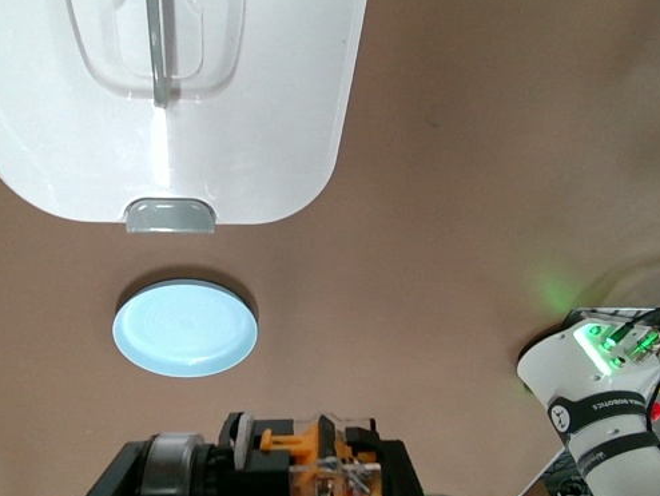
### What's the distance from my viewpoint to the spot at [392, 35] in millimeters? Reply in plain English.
Roughly 482 millimetres.

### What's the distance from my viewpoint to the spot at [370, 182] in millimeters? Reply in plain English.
Roughly 584 millimetres.

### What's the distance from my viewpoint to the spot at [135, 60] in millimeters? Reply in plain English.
Roughly 310 millimetres.

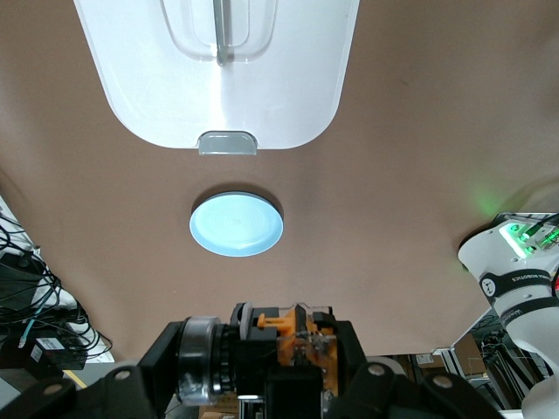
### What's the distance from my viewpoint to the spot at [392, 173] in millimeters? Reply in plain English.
Roughly 634 millimetres.

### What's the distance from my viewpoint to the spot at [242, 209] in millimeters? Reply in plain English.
Roughly 663 millimetres.

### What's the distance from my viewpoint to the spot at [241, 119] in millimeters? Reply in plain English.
Roughly 361 millimetres.

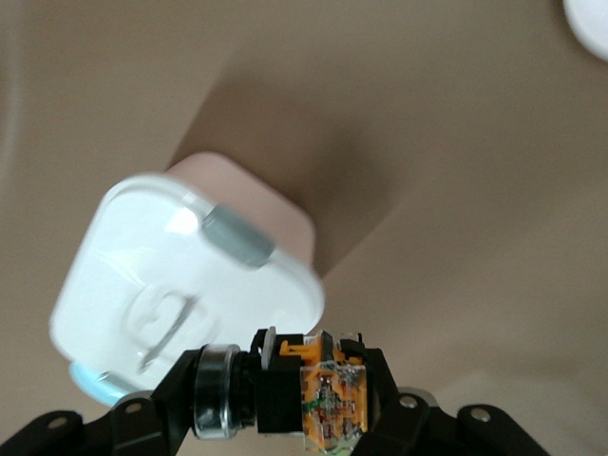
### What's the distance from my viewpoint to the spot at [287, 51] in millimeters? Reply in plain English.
Roughly 382 millimetres.

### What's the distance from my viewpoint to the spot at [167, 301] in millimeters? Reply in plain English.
Roughly 390 millimetres.

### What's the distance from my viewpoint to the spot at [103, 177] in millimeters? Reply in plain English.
Roughly 502 millimetres.

